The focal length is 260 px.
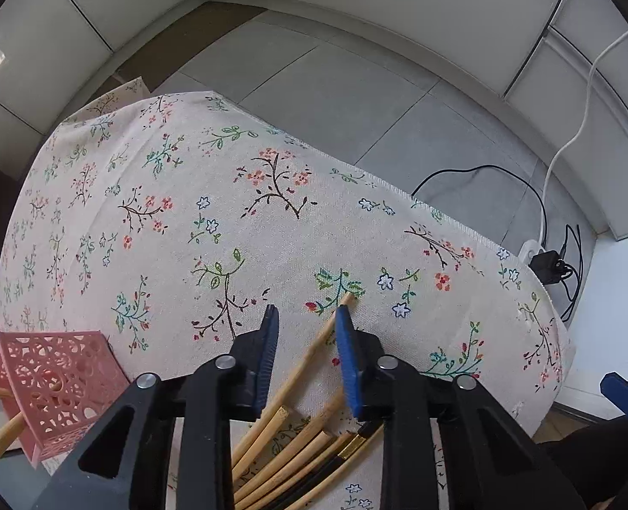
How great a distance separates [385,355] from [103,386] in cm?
17.8

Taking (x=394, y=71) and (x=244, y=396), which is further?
(x=394, y=71)

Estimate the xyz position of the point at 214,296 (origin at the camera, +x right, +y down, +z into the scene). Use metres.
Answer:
(-0.059, 0.025, 0.148)

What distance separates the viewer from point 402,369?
0.074m

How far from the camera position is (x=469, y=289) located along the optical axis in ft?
0.444

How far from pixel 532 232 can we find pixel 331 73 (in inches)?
21.18

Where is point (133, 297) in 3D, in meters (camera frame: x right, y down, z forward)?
(-0.128, 0.031, 0.153)

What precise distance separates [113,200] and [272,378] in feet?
0.616

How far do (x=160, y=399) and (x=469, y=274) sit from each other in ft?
0.537

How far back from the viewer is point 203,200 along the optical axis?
0.159m

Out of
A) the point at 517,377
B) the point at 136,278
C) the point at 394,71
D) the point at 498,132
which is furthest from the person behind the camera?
the point at 394,71

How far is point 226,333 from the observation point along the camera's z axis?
0.470 feet

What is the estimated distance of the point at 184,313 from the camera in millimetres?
148

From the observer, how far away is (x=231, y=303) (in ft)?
0.479

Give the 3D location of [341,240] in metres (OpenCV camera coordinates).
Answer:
(0.016, -0.008, 0.147)

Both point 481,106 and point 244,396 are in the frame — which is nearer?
point 244,396

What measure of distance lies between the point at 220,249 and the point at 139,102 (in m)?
0.201

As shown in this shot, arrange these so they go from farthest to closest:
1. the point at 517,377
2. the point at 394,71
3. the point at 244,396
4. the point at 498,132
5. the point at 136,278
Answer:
the point at 394,71, the point at 498,132, the point at 136,278, the point at 517,377, the point at 244,396

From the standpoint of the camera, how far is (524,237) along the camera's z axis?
1.251 feet

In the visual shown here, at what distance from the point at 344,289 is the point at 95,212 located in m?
0.220

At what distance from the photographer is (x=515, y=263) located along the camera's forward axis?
0.149m

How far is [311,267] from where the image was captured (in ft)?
0.478

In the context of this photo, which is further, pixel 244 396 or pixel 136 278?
pixel 136 278
